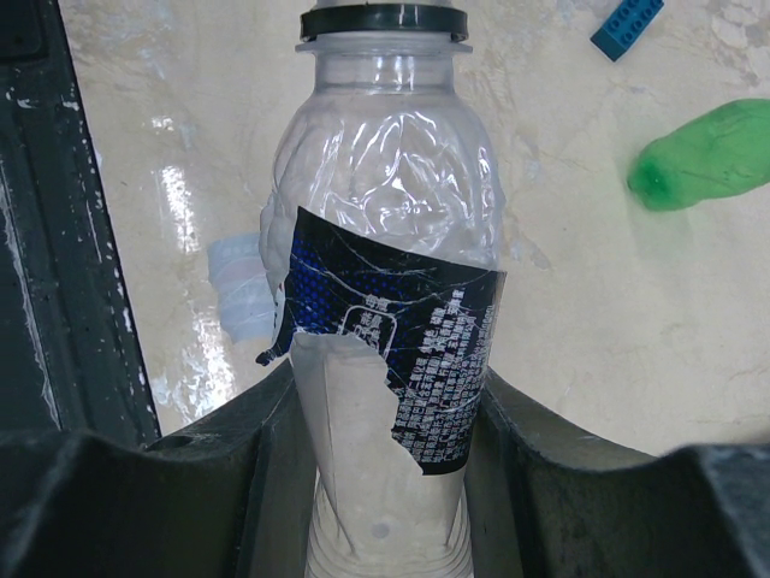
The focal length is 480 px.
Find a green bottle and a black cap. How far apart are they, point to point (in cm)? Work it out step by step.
Green bottle: at (715, 157), depth ≈ 33.8 cm
Black cap: at (410, 18), depth ≈ 7.4 cm
Offset across the image ≈ 23.6 cm
Depth offset = 33.8 - 7.4 = 26.4 cm
Distance = √(offset across the image² + depth offset²) = √(23.6² + 26.4²) = 35.4 cm
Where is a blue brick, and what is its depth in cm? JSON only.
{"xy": [623, 27], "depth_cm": 41.6}
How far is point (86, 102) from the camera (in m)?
0.36
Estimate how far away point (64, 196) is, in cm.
34.8
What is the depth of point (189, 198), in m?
0.37
